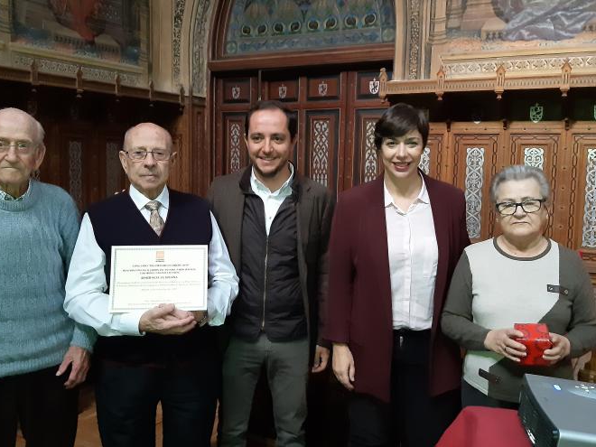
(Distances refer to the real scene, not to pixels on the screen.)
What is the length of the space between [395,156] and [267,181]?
58cm

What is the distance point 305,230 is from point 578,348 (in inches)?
41.5

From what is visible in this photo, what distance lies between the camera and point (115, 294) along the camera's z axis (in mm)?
1726

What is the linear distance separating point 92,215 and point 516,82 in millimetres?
3489

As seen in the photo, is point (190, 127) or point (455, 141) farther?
point (190, 127)

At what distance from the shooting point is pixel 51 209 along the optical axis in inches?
72.9

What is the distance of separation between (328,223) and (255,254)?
0.36 meters

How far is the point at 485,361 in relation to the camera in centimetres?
172

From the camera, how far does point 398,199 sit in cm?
195

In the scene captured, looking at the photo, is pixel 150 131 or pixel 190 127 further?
pixel 190 127

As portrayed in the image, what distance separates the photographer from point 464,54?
4.55 m

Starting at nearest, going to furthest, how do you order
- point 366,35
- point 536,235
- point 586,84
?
1. point 536,235
2. point 586,84
3. point 366,35

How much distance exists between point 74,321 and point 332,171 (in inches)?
155

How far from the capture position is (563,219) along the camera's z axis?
4319mm

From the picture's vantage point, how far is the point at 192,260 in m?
1.82

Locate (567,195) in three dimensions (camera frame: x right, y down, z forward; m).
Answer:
(2.18, -0.23, 4.30)

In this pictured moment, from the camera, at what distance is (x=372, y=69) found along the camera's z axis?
5213mm

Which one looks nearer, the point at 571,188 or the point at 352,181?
the point at 571,188

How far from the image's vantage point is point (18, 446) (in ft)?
10.2

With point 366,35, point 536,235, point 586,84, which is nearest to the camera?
point 536,235

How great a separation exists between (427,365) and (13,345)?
4.68ft

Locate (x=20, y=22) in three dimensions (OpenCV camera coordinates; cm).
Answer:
(-236, -171, 443)

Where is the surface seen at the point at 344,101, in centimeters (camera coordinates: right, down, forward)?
(47, -124, 538)
